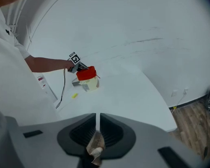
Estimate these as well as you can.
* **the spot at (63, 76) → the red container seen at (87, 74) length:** 69.1 cm.
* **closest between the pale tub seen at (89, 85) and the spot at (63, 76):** The pale tub seen at (89, 85).
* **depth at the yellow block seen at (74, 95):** 52.2 cm.
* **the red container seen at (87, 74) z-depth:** 48.7 cm.
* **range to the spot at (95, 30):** 51.2 cm.
